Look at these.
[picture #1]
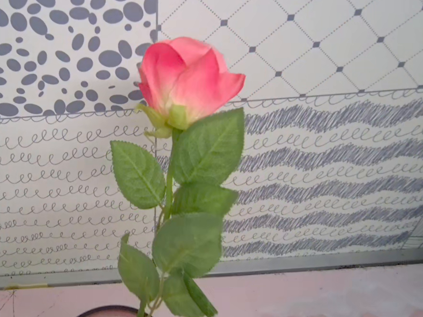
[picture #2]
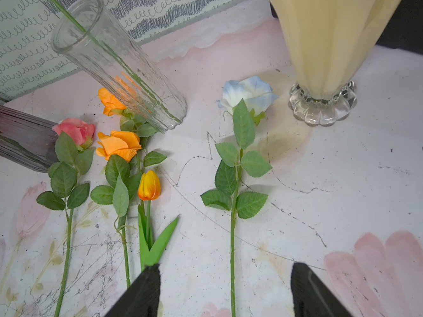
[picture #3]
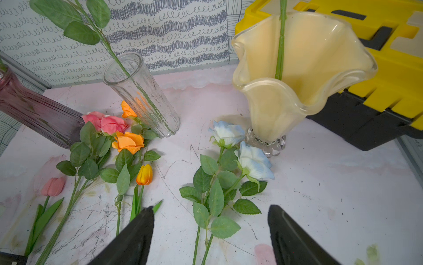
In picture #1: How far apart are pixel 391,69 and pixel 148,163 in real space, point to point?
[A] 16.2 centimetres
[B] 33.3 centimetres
B
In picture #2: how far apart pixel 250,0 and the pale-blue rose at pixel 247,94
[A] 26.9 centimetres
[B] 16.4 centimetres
A
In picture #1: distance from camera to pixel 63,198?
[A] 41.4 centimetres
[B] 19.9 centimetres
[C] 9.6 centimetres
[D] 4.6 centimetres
A
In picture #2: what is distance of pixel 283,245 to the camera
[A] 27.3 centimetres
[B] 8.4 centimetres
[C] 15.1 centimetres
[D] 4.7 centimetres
A
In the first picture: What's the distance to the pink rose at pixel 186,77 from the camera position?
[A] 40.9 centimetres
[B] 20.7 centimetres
B
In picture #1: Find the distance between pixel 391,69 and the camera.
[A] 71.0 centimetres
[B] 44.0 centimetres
B
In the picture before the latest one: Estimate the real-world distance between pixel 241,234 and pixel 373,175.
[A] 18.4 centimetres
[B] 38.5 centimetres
A
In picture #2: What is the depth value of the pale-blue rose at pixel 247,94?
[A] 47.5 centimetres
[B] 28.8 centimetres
B
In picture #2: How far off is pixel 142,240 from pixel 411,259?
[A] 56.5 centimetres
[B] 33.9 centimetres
B
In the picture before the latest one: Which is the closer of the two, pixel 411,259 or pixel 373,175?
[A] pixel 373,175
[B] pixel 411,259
B
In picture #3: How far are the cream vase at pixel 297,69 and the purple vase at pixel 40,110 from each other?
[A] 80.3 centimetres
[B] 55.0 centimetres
B
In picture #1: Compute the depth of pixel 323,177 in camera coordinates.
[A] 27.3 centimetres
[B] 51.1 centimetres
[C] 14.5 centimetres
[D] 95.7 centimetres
B
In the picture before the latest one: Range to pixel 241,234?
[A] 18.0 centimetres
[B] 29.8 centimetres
B
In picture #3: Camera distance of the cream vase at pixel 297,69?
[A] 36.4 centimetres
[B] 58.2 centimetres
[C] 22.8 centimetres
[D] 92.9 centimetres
C
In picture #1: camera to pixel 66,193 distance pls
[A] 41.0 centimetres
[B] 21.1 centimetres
A
